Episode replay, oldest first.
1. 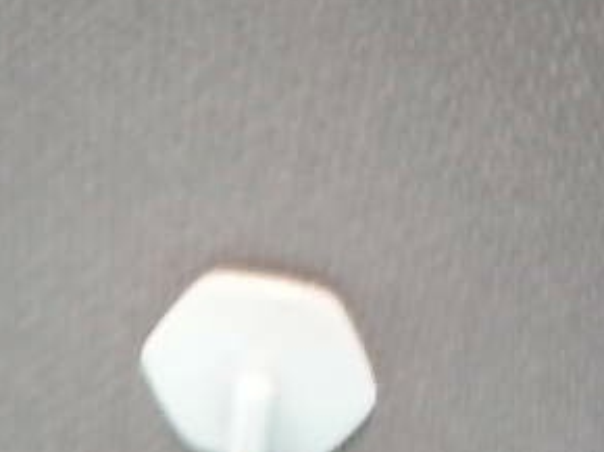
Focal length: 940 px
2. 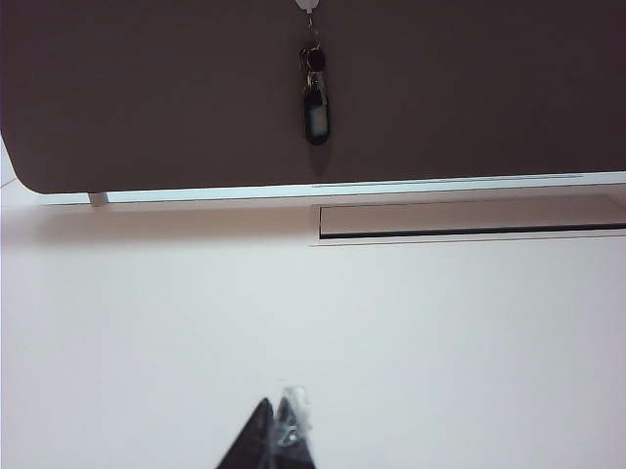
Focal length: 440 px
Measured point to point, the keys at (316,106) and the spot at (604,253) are 0.366 metres apart.
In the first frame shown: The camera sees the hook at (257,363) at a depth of 0.129 metres.
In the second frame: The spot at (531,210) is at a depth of 0.567 metres.
